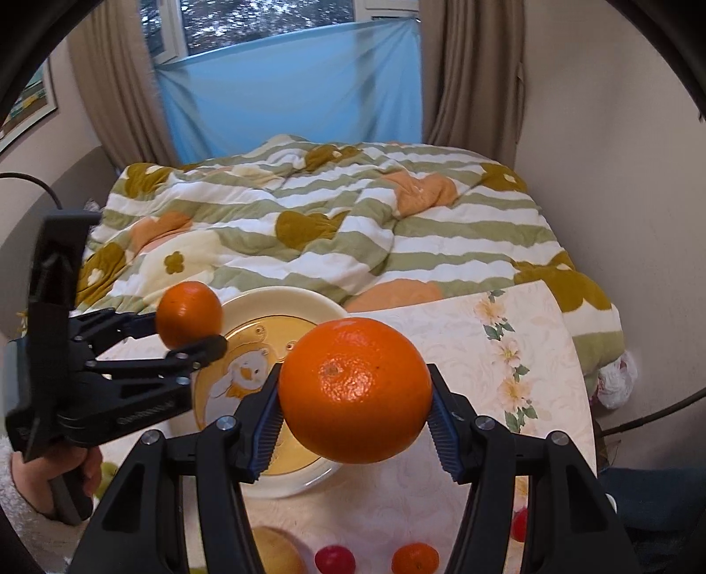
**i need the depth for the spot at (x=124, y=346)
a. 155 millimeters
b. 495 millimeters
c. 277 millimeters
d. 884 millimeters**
c.

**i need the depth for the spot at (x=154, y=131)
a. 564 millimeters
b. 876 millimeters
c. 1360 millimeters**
b.

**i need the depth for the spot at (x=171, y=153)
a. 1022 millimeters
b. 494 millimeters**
a.

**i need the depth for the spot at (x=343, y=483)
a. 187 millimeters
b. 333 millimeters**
a.

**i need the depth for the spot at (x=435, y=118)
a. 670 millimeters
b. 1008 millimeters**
b.

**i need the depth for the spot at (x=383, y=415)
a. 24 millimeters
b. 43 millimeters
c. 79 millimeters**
c.

